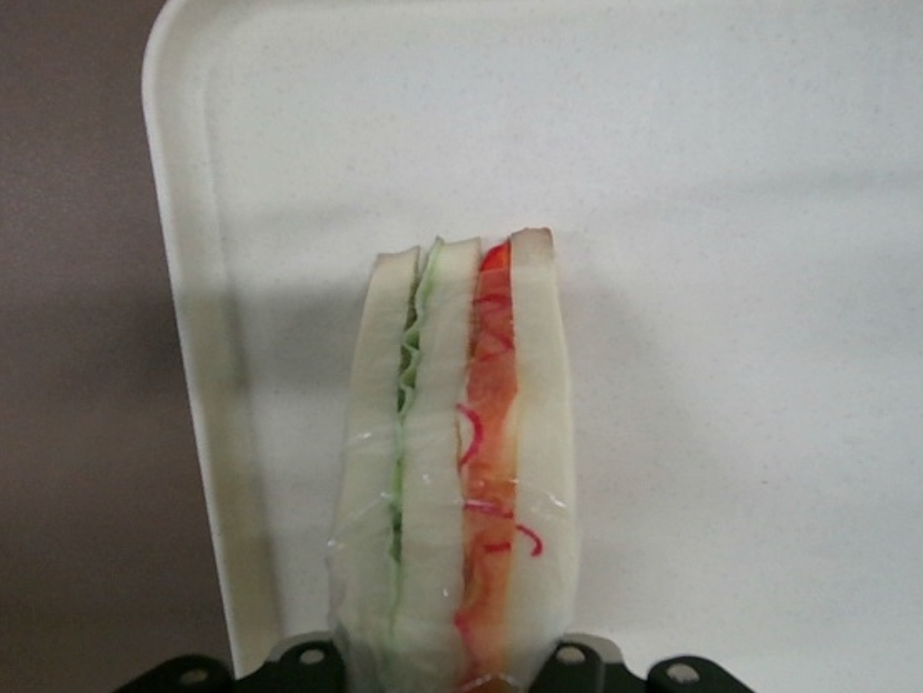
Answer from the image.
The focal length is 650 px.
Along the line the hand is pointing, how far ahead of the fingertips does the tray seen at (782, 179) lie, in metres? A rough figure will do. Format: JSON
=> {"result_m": 0.03}
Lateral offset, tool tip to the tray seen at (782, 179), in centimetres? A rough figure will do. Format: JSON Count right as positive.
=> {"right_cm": 9}
